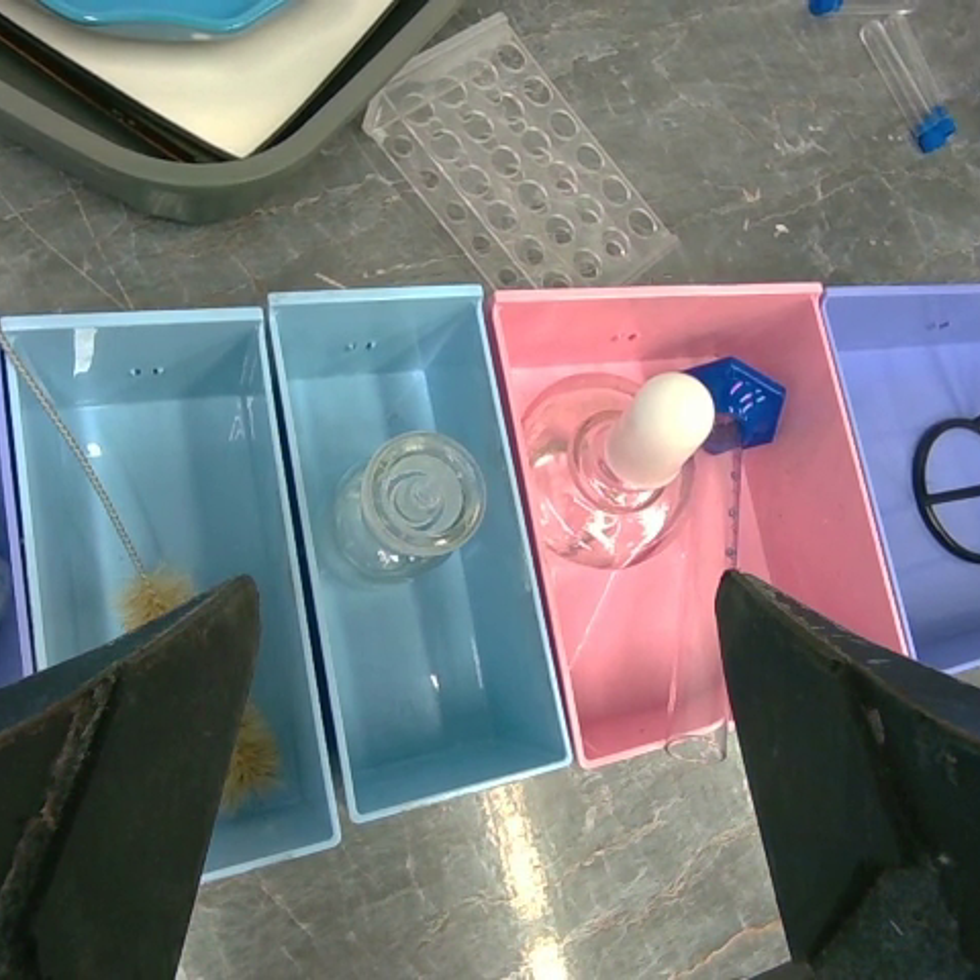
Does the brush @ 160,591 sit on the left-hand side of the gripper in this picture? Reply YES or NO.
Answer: YES
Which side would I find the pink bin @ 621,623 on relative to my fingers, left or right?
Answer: right
